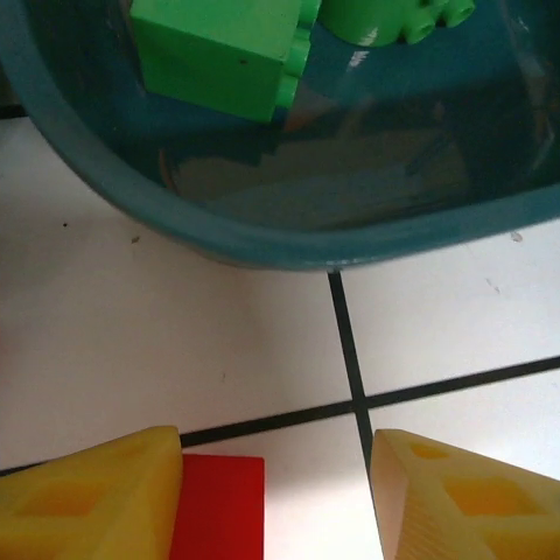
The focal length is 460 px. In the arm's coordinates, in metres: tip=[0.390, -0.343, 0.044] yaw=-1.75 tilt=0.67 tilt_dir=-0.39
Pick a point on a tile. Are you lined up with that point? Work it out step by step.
Tile: at (537, 292)
Going straight down, the gripper lands at: (254, 430)
Offset right in the picture ≈ 0.090 m
Offset up in the picture ≈ 0.041 m
Picture right, in the arm's axes = (cos(yaw), sin(yaw)) = (cos(-1.75), sin(-1.75)) = (-0.178, -0.984)
Picture up, in the arm's axes = (-sin(yaw), cos(yaw)) = (0.984, -0.178)
Move = offset right × picture right + offset up × picture up = 0.090 × (-0.178, -0.984) + 0.041 × (0.984, -0.178) = (0.024, -0.096) m
New position = tip + move = (0.390, -0.343) + (0.024, -0.096) = (0.414, -0.439) m
Distance to move = √(0.024² + (-0.096)²) = 0.099 m
Lined up (within 0.02 m)? 0.099 ≥ 0.02, so no
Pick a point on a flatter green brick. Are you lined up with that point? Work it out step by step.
Flatter green brick: at (231, 57)
Going straight down, the gripper lands at: (254, 430)
Offset right in the picture ≈ -0.010 m
Offset up in the picture ≈ 0.091 m
Picture right, in the arm's axes = (cos(yaw), sin(yaw)) = (cos(-1.75), sin(-1.75)) = (-0.178, -0.984)
Picture up, in the arm's axes = (-sin(yaw), cos(yaw)) = (0.984, -0.178)
Move = offset right × picture right + offset up × picture up = -0.010 × (-0.178, -0.984) + 0.091 × (0.984, -0.178) = (0.091, -0.006) m
New position = tip + move = (0.390, -0.343) + (0.091, -0.006) = (0.481, -0.349) m
Distance to move = √(0.091² + (-0.006)²) = 0.091 m
Lined up (within 0.02 m)? 0.091 ≥ 0.02, so no
